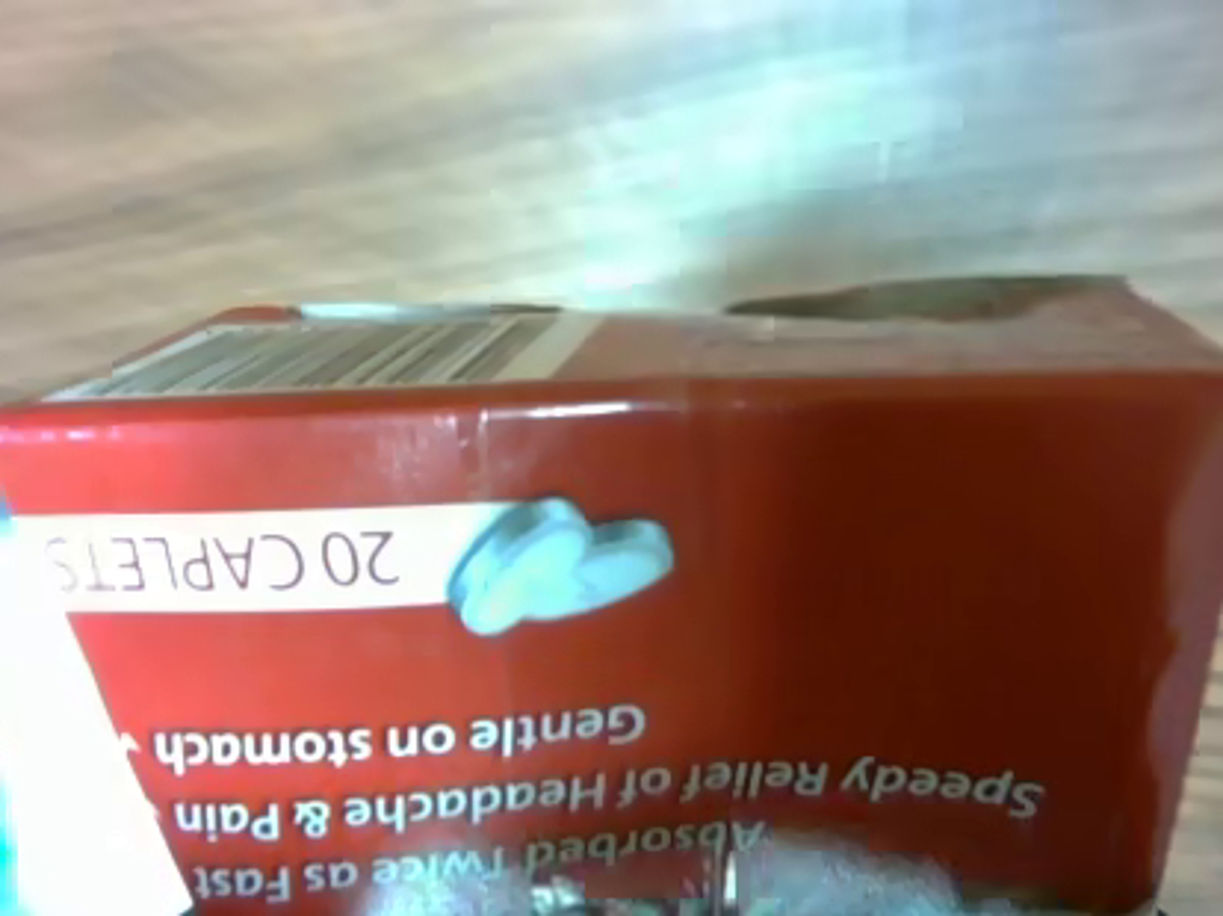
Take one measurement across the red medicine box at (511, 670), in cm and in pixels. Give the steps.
Real size ≈ 6.8 cm
Endpoints: (90, 670), (1209, 670)
Size in pixels = 1209 - 90 = 1119 px
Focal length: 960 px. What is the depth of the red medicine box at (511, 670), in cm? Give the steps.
Depth = focal length × real size / size in pixels = 960 × 6.8 / 1119 = 5.8 cm
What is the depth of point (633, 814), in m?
0.062
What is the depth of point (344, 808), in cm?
6.2
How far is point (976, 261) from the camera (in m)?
0.188
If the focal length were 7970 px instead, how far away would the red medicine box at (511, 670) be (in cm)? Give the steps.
Depth = focal length × real size / size in pixels = 7970 × 6.8 / 1119 = 48.4 cm
